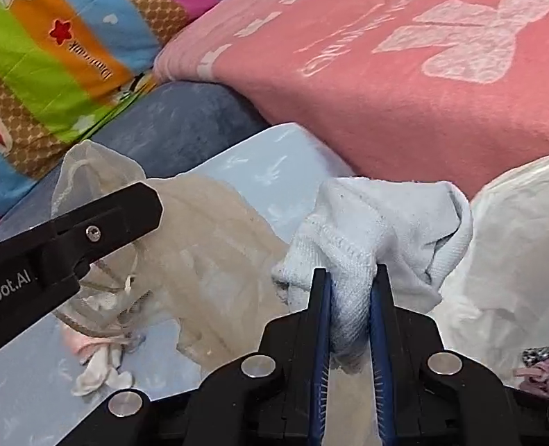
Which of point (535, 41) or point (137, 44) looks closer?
point (535, 41)

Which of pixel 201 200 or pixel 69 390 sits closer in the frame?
pixel 201 200

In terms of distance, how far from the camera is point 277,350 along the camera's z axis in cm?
9.0

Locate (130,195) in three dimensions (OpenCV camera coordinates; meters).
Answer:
(-0.052, -0.009, 0.147)

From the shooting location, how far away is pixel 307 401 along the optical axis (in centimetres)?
7.6

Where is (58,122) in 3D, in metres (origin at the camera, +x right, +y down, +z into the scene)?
(-0.580, -0.245, 1.013)

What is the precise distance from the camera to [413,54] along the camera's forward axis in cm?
48.1

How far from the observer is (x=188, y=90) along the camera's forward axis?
3.159 feet

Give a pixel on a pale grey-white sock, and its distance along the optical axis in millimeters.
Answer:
[383, 231], 127 millimeters

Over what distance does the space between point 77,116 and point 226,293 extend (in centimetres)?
105.6

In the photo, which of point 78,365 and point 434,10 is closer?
point 78,365

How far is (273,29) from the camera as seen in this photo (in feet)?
2.66

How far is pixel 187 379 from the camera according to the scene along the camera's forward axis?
14.30 inches

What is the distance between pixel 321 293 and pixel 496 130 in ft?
1.11

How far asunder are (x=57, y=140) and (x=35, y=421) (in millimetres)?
811

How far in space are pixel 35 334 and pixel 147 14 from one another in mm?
879

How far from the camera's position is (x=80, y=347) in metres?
0.41

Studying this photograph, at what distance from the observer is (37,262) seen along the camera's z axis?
9.0cm
